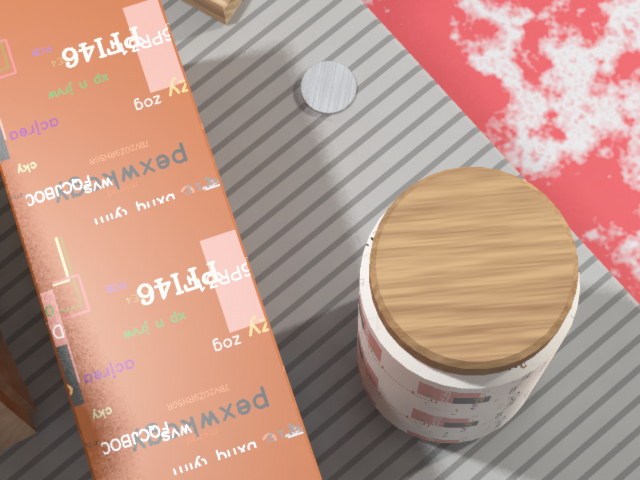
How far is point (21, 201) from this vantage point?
1.691ft

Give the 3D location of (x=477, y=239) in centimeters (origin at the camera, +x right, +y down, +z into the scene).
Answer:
(4.9, 0.0, 52.3)

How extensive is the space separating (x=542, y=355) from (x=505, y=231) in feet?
0.138

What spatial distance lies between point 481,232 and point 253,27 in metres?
0.211

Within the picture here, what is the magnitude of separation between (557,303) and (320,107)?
20.0 centimetres

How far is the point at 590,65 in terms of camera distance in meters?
1.347

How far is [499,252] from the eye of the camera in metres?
0.522

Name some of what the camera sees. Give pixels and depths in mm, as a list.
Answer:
- coin (328,87): 691 mm

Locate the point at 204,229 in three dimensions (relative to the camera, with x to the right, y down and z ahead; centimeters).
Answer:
(-3.5, -0.3, 51.2)

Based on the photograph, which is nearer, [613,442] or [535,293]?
[535,293]

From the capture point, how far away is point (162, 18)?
530 millimetres

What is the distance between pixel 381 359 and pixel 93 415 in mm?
107

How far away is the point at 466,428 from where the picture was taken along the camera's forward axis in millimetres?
614

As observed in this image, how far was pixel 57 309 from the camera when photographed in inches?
19.93

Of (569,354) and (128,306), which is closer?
(128,306)

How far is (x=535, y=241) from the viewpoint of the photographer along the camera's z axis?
523 millimetres

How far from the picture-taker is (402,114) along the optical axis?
0.690 m

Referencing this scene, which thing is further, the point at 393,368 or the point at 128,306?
the point at 393,368
